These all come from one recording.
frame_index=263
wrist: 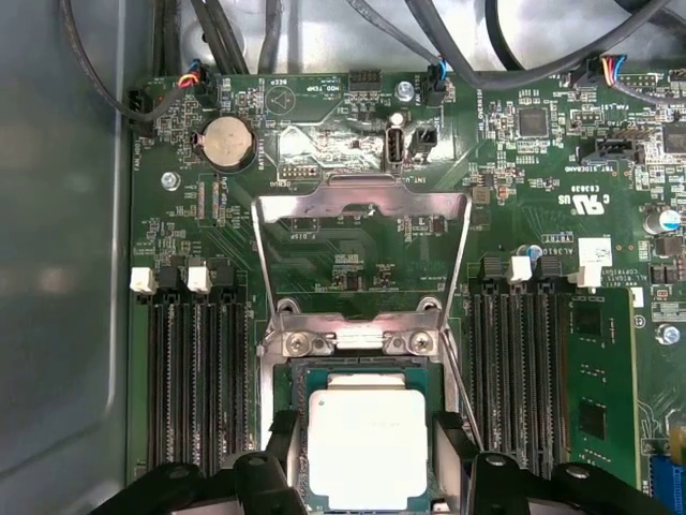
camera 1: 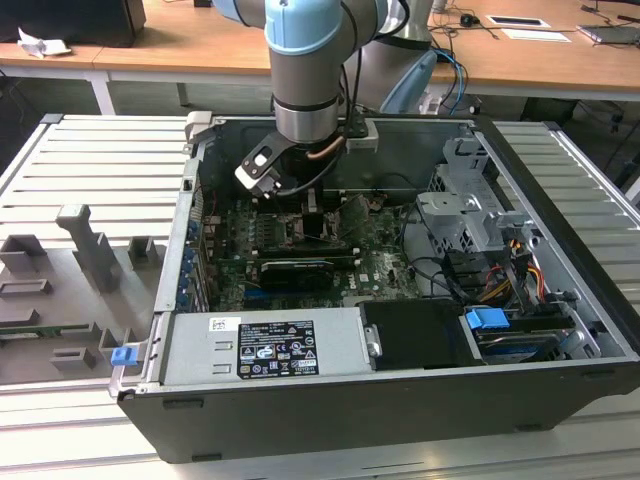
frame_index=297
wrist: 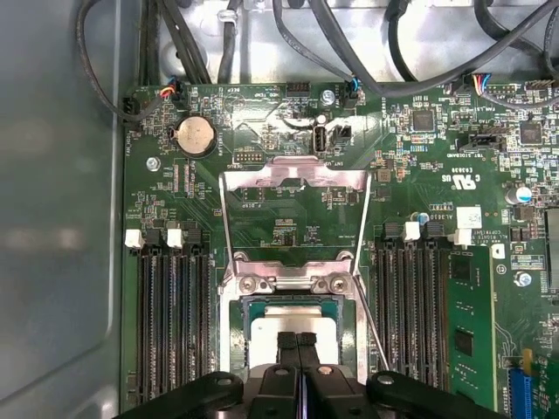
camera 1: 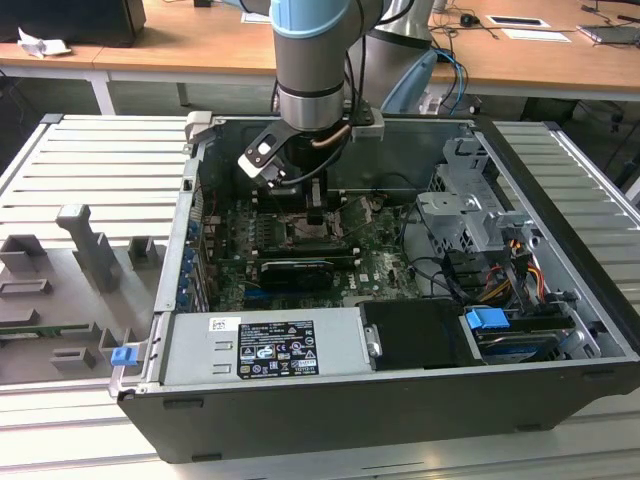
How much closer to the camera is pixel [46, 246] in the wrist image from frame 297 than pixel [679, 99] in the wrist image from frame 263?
0.030 m
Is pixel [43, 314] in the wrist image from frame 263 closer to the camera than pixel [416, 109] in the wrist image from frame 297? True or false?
True
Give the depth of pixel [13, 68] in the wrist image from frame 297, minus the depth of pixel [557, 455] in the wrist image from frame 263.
-0.045 m
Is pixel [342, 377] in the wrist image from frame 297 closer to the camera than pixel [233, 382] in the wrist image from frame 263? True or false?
True
